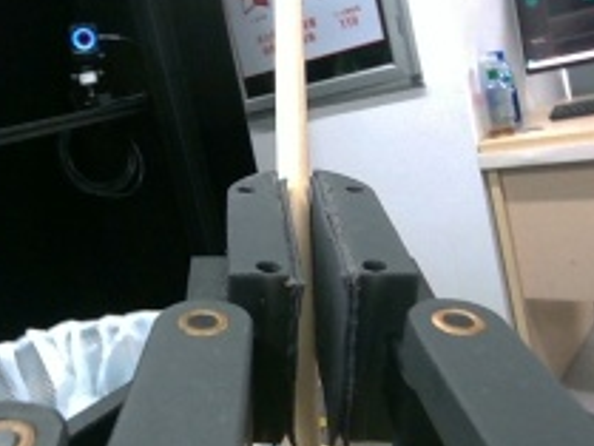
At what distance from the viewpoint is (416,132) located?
5.362ft

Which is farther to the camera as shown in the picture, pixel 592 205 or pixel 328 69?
pixel 328 69

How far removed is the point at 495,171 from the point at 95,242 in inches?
41.01

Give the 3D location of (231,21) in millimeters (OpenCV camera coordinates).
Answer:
(-199, -613, 1830)

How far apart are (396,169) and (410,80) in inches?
9.76

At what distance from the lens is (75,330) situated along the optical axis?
0.394 meters

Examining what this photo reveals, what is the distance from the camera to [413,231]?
1.736 m

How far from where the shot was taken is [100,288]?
5.309 ft

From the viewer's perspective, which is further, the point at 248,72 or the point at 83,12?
the point at 248,72

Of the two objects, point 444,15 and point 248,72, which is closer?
point 444,15

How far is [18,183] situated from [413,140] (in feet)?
3.305

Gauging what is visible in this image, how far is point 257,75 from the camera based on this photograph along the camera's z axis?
183.8cm

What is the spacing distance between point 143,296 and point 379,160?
29.90 inches

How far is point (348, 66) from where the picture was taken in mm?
1664

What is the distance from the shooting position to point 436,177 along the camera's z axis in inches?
64.85

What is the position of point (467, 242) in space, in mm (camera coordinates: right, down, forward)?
(440, 49, 1658)

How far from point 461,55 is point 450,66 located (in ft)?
0.122

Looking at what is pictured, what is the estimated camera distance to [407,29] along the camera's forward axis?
1.536 m

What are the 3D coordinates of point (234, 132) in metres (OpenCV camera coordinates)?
(-0.172, -0.249, 1.662)

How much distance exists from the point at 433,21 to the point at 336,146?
446 mm

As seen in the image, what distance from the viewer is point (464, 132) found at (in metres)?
1.563
